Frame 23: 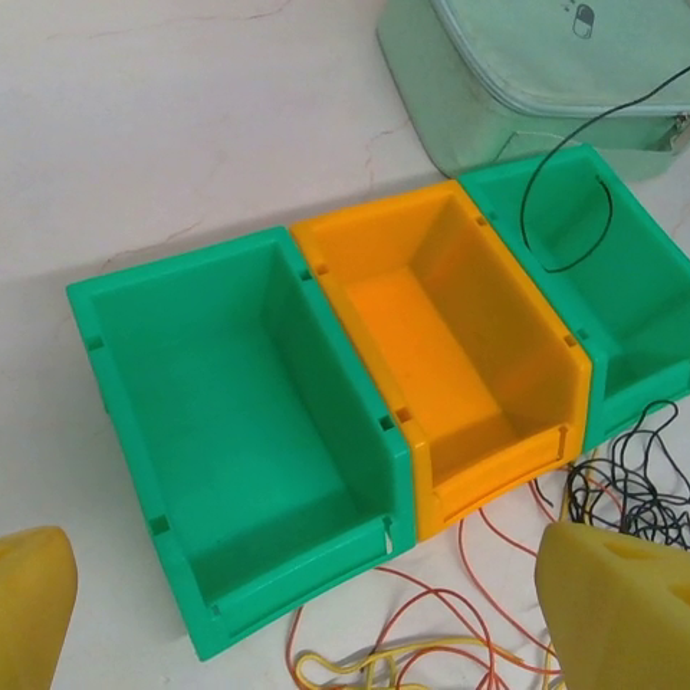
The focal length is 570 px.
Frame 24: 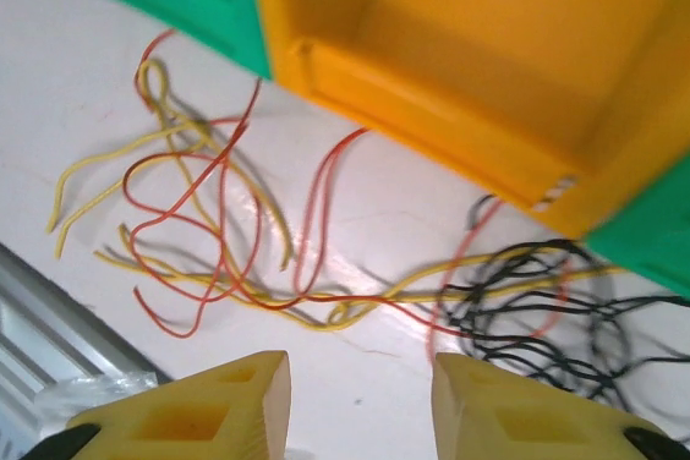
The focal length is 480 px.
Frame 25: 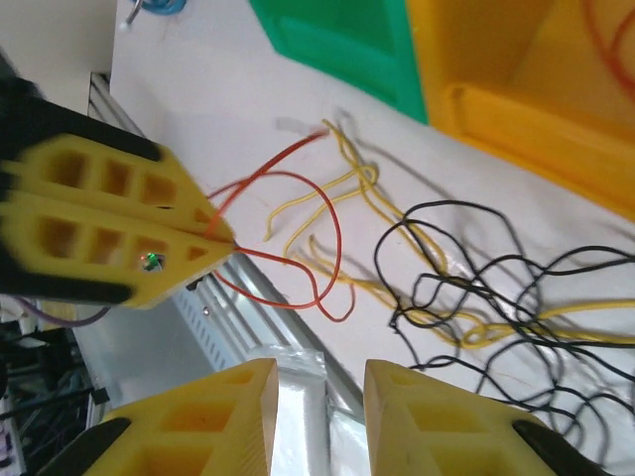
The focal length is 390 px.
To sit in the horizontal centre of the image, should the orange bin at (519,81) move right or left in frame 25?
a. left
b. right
a
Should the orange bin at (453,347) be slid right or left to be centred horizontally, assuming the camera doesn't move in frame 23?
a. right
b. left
b
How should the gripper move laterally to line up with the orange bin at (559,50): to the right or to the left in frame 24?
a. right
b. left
a
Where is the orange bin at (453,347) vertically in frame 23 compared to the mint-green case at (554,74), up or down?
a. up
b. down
b
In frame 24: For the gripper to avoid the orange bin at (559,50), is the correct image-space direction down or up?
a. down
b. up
a
